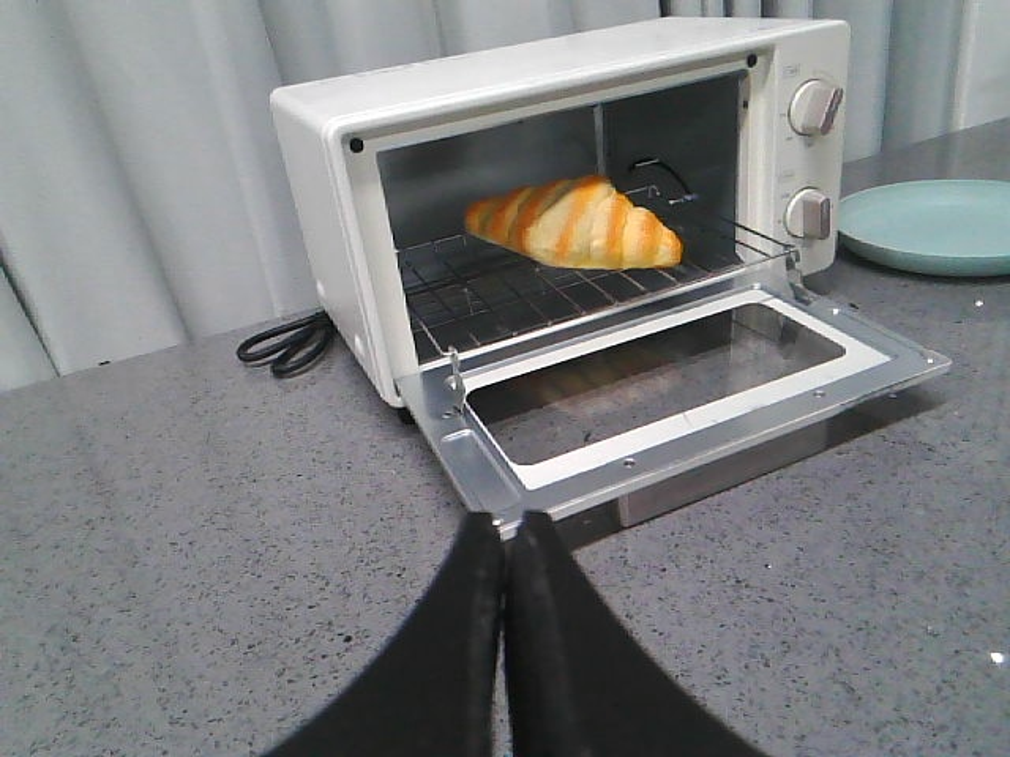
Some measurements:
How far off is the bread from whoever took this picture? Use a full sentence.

The camera sees the bread at a depth of 50.2 centimetres.

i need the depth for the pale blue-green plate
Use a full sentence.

The camera depth at the pale blue-green plate is 69.8 centimetres.

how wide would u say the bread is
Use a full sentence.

The span of the bread from edge to edge is 6.0 centimetres.

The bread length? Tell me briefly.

The longest visible dimension of the bread is 13.8 centimetres.

